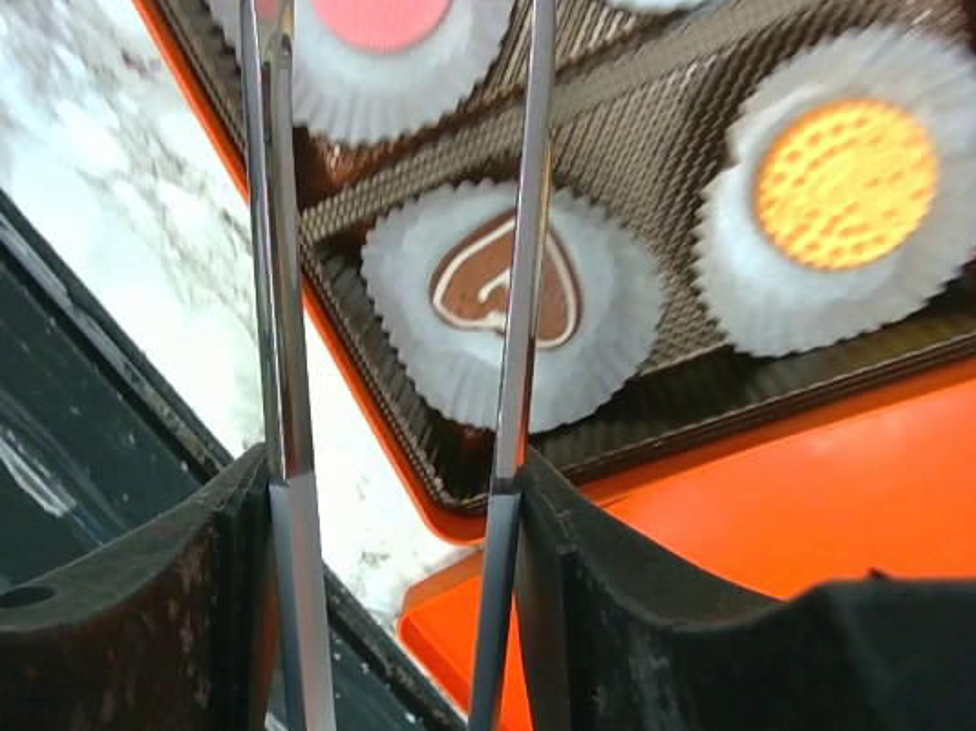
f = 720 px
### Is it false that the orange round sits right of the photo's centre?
no

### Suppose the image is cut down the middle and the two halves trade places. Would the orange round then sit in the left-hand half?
yes

